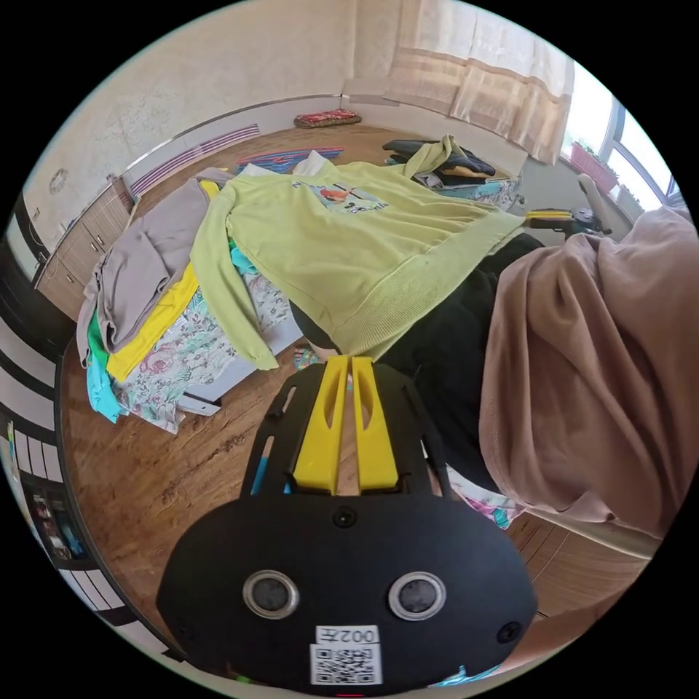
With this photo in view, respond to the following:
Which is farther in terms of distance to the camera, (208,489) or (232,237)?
(208,489)

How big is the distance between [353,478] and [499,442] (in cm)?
65.3

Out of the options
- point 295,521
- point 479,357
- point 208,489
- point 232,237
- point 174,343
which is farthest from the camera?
point 208,489

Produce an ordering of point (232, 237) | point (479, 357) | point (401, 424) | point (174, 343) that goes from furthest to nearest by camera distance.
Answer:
point (174, 343)
point (232, 237)
point (479, 357)
point (401, 424)

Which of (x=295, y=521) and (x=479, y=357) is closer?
(x=295, y=521)

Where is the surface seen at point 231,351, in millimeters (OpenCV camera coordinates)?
(-331, -11, 502)

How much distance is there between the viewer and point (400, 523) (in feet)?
0.142

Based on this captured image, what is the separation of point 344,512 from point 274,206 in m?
0.454

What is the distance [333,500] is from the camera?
4.9 cm

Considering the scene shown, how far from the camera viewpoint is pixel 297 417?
0.265 feet

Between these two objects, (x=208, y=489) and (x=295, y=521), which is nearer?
(x=295, y=521)

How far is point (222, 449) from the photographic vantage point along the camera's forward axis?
672 millimetres

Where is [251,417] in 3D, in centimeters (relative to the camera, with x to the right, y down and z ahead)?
(-40.1, 24.4, 72.9)

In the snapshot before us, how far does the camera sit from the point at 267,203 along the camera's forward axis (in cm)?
31.8

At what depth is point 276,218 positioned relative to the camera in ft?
1.011

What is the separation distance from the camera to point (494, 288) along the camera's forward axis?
185mm

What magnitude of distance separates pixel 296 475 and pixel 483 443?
0.167 meters

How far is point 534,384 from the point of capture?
0.126m

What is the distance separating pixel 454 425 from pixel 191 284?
46.0 centimetres

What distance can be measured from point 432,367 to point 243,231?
0.352m

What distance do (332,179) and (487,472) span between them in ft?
2.149

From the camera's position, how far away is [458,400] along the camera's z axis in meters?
0.164

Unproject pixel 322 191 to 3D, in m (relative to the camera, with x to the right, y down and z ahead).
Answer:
(-0.069, -0.361, 0.366)
